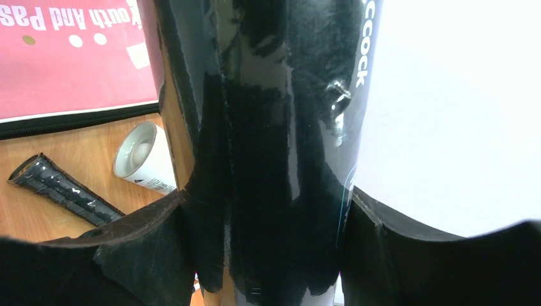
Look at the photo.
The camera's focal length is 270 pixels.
Question: What distance is the point at <170, 113> from the camera at?
Answer: 7.3 centimetres

Question: Camera distance of the point at <145, 67>?
Answer: 31.6 centimetres

Question: The point at <280, 289> — depth?
Answer: 9.1 centimetres

